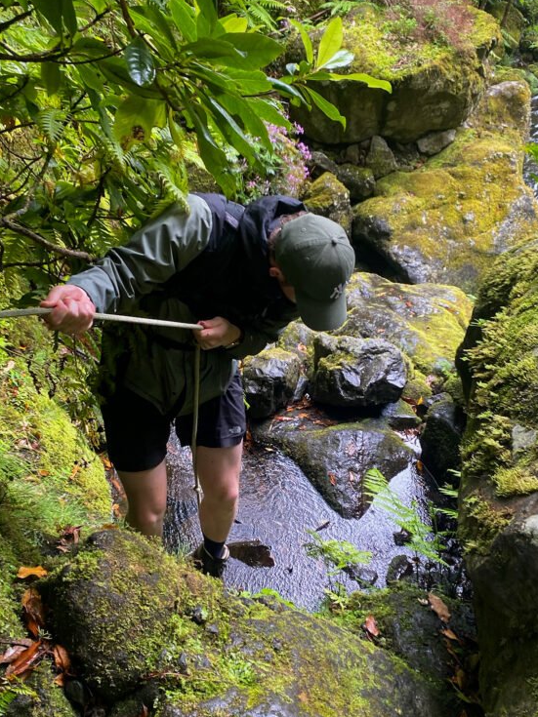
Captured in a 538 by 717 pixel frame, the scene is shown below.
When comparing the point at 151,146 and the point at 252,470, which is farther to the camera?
the point at 252,470

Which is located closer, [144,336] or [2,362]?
[144,336]

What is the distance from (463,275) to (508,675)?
8.23 meters

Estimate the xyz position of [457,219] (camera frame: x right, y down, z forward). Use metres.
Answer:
(3.37, -2.45, 10.42)

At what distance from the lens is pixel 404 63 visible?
34.6ft

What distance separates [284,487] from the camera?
555 cm

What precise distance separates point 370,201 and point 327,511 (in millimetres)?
6935

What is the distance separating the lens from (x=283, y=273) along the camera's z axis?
7.99ft

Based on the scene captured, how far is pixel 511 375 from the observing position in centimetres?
363

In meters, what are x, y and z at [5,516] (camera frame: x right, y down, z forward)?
(-1.17, 0.70, 2.43)

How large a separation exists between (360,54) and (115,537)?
1038 cm

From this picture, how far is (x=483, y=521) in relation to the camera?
2.94 metres

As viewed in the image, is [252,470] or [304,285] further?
[252,470]

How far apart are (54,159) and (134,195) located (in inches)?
17.9

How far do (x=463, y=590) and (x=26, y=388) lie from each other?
11.5 ft

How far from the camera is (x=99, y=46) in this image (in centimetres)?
134

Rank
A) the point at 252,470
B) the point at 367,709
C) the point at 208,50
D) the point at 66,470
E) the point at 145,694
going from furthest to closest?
the point at 252,470
the point at 66,470
the point at 367,709
the point at 145,694
the point at 208,50

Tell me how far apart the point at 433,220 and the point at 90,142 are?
346 inches

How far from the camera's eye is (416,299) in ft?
28.1

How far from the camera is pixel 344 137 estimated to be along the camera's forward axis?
10665 millimetres

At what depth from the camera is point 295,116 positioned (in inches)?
413

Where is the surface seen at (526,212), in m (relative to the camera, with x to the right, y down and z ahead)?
(4.69, -2.63, 10.61)

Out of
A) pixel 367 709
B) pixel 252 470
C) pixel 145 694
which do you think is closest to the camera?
pixel 145 694
